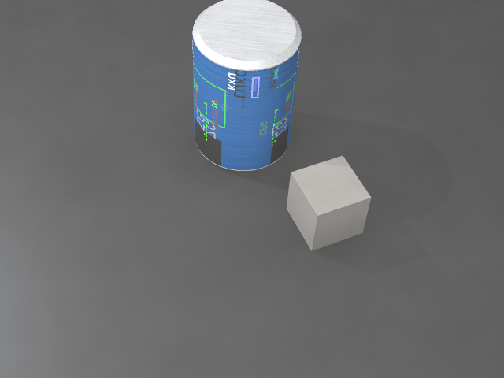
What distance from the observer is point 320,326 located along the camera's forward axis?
21.67 inches

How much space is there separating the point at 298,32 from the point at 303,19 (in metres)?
0.182

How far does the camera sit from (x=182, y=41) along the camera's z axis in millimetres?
721

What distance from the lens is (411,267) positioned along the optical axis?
58.3 centimetres

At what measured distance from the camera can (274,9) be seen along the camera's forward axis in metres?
0.581

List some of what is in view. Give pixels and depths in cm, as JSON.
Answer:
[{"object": "block", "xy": [327, 202], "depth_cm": 56.4}]

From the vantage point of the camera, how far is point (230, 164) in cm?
62.3

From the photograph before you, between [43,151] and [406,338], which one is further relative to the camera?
[43,151]

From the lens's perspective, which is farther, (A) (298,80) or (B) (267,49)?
(A) (298,80)

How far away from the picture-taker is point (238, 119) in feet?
1.915

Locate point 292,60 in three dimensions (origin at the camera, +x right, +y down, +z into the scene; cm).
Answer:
(2.7, -8.6, 56.3)

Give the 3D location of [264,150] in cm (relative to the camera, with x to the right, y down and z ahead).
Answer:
(0.9, -2.8, 61.4)

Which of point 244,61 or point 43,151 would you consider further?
point 43,151

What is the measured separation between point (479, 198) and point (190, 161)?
0.218 meters

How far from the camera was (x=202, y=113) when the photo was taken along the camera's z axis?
600 millimetres

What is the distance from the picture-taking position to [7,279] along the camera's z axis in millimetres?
563

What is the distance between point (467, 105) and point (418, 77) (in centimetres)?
4.8

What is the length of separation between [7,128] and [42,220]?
96 mm
